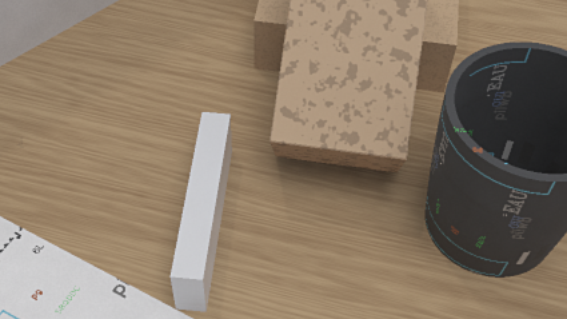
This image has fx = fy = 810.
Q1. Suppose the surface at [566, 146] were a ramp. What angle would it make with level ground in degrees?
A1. about 86°

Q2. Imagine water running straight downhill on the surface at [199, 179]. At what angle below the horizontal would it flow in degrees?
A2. about 0°

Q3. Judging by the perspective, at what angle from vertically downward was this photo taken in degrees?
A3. about 38°

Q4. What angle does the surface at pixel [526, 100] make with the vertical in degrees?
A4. about 4°

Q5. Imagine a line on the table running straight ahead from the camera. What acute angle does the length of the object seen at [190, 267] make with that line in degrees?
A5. about 3°

